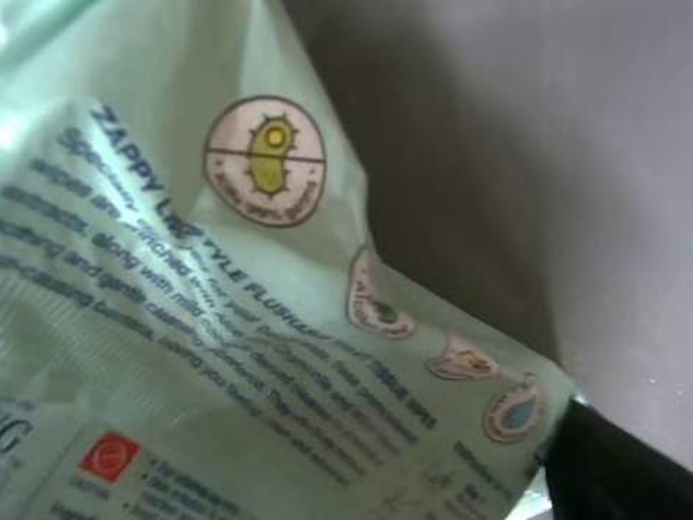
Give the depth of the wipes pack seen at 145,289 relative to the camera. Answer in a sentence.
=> The distance between the lens and the wipes pack seen at 145,289 is 7.5cm.
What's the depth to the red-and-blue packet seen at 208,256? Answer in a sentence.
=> No red-and-blue packet in view, so I can't say.
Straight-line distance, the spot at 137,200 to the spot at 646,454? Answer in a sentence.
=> The estimated distance from the spot at 646,454 to the spot at 137,200 is 8.0cm.
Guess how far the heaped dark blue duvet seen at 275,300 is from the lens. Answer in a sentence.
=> There isn't a heaped dark blue duvet in this view.
